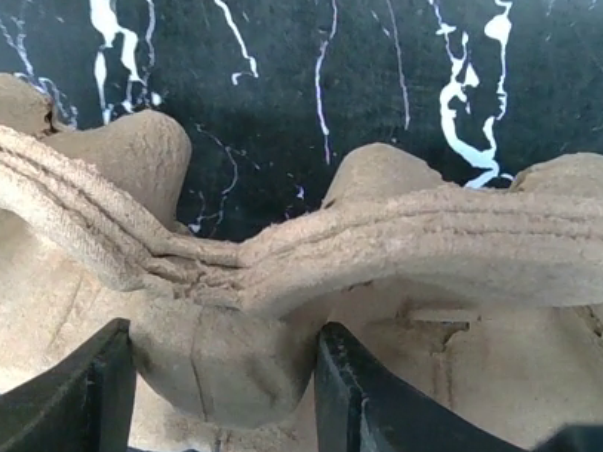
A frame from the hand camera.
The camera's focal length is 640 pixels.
So how far away from us is the spot at x=205, y=252 in this picture?
Answer:
125 mm
How much distance separates the camera from the spot at x=388, y=257?
Answer:
114 mm
How far into the scene is the spot at x=363, y=49, counting from the camera?
Answer:
210 mm
Which sits in front relative to the camera, the spot at x=240, y=283 or the spot at x=94, y=442?
Answer:
the spot at x=94, y=442
What's the camera depth reading for the spot at x=525, y=31?
Answer:
191 mm
How far away from the viewer does the spot at x=305, y=80 sit?
Answer:
220 mm
The spot at x=363, y=49 and the spot at x=388, y=257: distance?
Answer:
114 mm
